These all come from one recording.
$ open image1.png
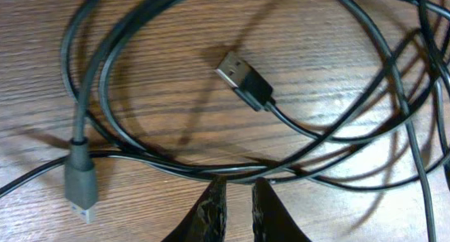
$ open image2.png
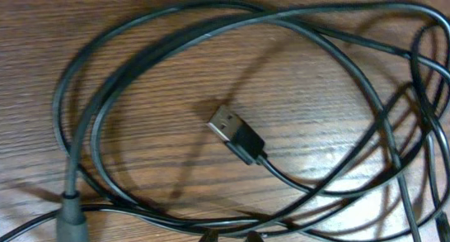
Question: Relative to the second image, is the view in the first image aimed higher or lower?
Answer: lower

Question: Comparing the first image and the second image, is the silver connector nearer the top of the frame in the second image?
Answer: no

